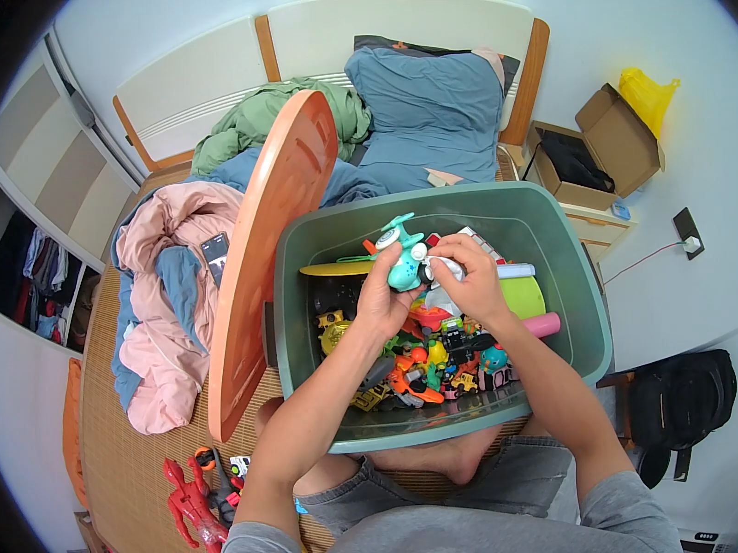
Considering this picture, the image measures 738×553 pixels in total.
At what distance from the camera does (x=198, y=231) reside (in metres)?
0.596

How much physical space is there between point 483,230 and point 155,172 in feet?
4.847

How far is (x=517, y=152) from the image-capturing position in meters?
0.782

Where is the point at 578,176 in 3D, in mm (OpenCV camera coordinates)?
(607, -305, 632)

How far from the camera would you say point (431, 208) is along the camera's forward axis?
0.555 metres

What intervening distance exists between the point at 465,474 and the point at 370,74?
97.9cm

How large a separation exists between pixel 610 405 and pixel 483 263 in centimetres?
94.2

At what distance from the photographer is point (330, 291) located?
1.591ft

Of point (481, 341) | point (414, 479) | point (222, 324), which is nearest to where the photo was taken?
point (222, 324)

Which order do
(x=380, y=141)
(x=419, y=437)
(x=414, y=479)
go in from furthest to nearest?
(x=380, y=141) → (x=414, y=479) → (x=419, y=437)

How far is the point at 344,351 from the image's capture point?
33.1cm

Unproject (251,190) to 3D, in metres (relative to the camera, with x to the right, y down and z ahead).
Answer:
(-0.116, -0.085, 0.254)

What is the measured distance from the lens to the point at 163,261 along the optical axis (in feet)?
1.765

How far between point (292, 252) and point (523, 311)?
0.449m

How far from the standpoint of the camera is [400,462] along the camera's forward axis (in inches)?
19.34

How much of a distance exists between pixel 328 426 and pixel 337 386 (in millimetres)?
54

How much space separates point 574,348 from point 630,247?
61.2 centimetres

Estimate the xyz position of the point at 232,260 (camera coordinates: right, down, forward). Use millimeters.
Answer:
(-138, -17, 264)

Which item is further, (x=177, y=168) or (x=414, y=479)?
(x=177, y=168)

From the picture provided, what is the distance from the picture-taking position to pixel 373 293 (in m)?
0.340

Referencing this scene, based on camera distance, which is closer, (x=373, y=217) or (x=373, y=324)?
(x=373, y=324)

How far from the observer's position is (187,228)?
59.8 centimetres
